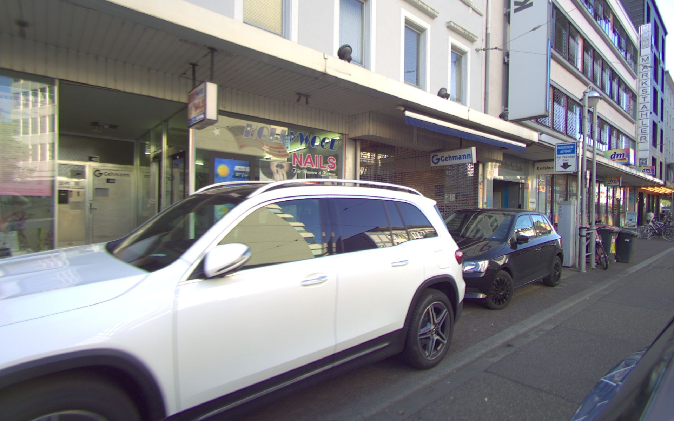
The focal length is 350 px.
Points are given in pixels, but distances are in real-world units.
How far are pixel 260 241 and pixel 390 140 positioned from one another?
5.70 m

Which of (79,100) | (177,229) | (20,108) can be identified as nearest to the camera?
(177,229)

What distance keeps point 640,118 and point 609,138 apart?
9538 mm

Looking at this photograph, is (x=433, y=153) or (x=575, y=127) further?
(x=575, y=127)

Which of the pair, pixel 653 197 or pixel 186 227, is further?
pixel 653 197

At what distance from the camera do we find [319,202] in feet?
8.74

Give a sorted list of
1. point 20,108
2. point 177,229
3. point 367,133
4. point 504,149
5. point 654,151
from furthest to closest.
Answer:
point 654,151
point 504,149
point 367,133
point 20,108
point 177,229

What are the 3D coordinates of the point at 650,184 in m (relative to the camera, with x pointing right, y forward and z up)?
(27.02, 29.59, 1.85)

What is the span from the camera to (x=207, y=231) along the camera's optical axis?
204 cm

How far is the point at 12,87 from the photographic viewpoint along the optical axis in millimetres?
5124

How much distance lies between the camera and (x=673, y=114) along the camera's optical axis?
41.5 m

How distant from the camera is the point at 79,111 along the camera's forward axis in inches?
253

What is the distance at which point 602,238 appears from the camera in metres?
8.72

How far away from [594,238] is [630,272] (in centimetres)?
109

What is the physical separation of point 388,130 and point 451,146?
8.49 feet

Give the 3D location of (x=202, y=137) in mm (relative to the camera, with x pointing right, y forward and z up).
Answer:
(-3334, 8946, 1702)

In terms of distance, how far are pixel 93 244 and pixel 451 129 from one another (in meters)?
7.29

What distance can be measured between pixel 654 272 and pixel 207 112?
1065 cm

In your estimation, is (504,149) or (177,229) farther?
(504,149)

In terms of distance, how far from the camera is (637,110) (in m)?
28.3

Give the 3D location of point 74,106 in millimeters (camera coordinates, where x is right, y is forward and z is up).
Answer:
(-4579, 6182, 1701)

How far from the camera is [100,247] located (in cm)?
241

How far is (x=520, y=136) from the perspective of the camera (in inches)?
411
